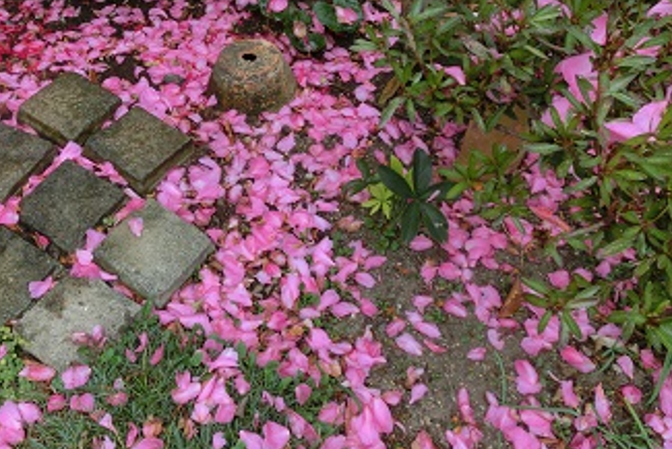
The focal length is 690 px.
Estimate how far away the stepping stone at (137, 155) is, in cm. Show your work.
Edge pixels: (101, 128), (164, 175)
Actual span ≈ 17.4 cm
Span in pixels = sqrt((164 - 101)^2 + (175 - 128)^2) = 79 px
Distance from the camera = focal length * actual span / span in pixels = 690 * 17.4 / 79 = 152.0 cm
